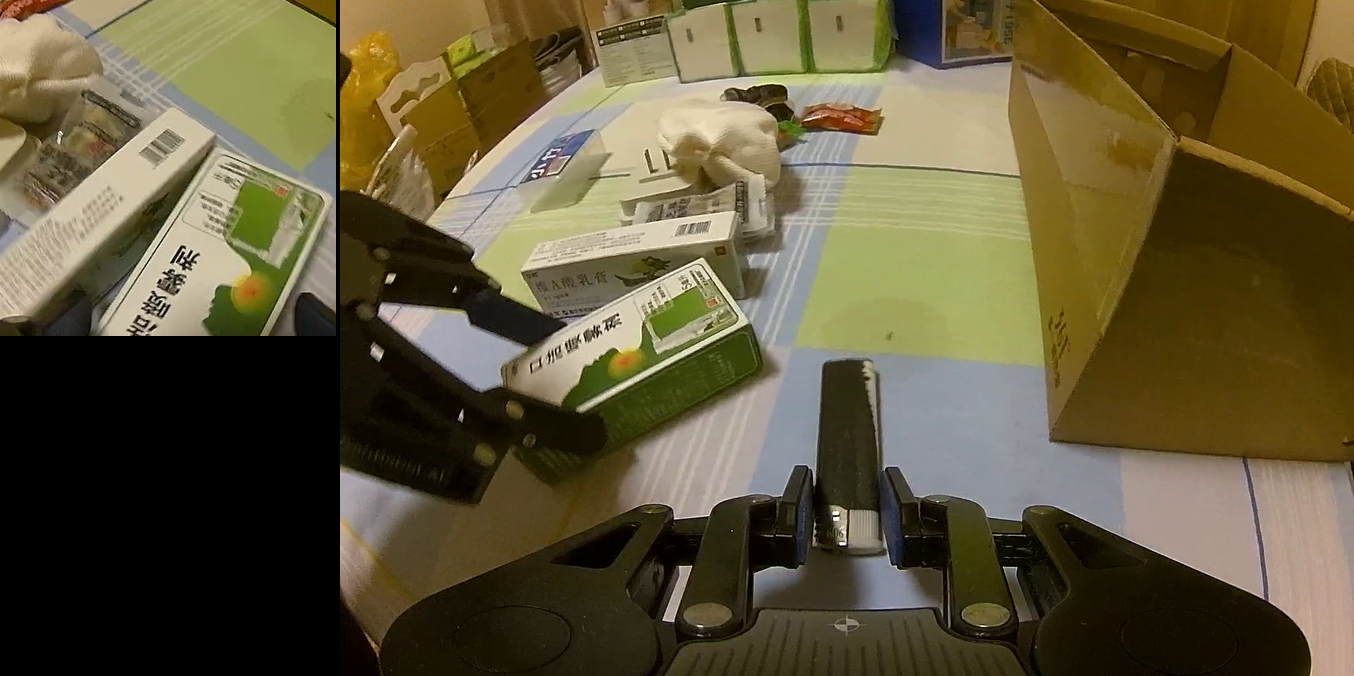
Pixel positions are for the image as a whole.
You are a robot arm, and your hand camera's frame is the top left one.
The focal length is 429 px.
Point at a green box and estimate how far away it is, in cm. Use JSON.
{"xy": [213, 285], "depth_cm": 15.2}
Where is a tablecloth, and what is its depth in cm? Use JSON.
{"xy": [253, 44], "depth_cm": 26.7}
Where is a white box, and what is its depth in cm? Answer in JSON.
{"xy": [93, 222], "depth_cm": 16.0}
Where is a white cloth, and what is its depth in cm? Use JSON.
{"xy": [6, 73], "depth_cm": 18.5}
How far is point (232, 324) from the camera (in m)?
0.144
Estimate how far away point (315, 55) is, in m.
0.260
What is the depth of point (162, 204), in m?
0.175
